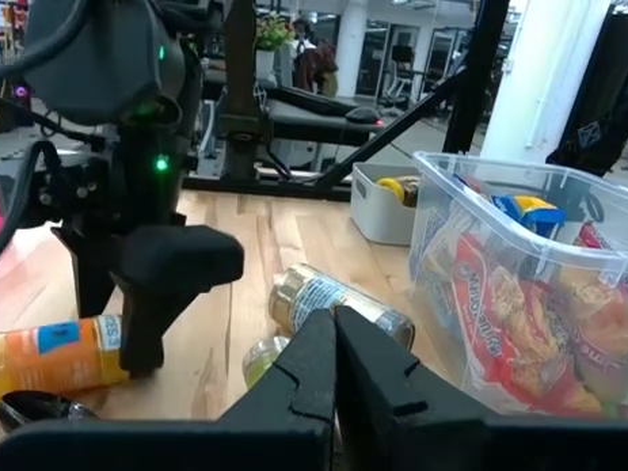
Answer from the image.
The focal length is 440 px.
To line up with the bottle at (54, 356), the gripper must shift left.
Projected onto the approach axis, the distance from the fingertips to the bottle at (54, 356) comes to 14 cm.
